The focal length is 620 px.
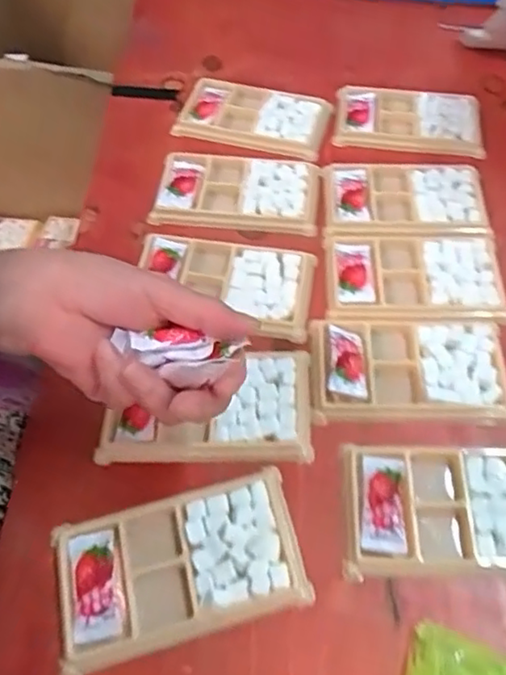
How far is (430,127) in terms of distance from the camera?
56.7cm

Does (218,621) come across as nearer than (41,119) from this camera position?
Yes

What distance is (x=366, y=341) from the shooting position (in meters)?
0.450

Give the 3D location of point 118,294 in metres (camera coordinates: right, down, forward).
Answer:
(-0.067, -0.022, 0.314)

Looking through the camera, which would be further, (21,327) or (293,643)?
(293,643)

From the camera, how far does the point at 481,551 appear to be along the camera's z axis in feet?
1.211

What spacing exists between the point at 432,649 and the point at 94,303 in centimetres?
25.5

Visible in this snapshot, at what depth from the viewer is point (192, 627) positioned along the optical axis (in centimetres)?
35.2

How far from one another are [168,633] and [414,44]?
642 millimetres

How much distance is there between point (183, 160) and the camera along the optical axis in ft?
1.771

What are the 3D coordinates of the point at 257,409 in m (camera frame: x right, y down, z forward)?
(0.003, 0.047, 0.416)

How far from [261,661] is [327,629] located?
1.57 inches

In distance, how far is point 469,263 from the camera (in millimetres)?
475

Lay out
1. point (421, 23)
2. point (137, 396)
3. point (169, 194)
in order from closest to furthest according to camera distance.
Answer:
point (137, 396) → point (169, 194) → point (421, 23)

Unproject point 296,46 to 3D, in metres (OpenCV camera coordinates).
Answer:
(0.051, -0.342, 0.700)

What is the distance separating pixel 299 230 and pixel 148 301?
220mm

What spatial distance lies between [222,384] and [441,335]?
0.202 m

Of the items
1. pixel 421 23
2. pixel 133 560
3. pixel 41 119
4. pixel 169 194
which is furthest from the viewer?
pixel 41 119

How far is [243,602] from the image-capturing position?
354mm

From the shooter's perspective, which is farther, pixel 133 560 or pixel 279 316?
pixel 279 316

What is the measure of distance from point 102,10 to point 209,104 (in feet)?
3.680

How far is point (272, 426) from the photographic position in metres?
0.406

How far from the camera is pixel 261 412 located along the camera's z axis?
1.361 feet
